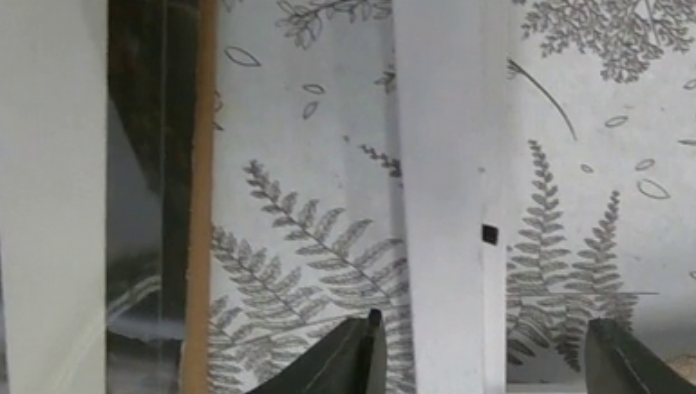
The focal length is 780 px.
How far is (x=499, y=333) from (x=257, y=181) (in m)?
0.079

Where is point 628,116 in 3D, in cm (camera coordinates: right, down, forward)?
(7.2, -2.1, 19.3)

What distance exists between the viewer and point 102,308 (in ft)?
0.726

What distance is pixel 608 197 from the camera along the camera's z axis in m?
0.203

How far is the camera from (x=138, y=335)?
0.739 feet

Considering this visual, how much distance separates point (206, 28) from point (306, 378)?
0.107 m

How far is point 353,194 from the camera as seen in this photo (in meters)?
0.207

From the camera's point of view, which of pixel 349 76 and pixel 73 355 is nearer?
pixel 349 76

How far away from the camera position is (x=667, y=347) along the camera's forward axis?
22.5 cm

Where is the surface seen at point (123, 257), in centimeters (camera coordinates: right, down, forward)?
(-5.6, 1.6, 21.4)

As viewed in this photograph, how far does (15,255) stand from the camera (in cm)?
21.5

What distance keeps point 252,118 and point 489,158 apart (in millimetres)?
59

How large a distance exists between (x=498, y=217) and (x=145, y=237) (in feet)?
0.298

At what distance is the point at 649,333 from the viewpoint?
22.3cm

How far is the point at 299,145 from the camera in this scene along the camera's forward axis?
201 mm

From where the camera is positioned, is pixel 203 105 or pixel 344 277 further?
pixel 344 277

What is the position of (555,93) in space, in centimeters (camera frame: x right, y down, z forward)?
(5.2, -2.6, 19.1)

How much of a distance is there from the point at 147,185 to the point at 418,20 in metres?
0.080

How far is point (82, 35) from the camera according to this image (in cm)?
18.9

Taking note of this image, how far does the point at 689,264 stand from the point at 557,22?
0.083 meters
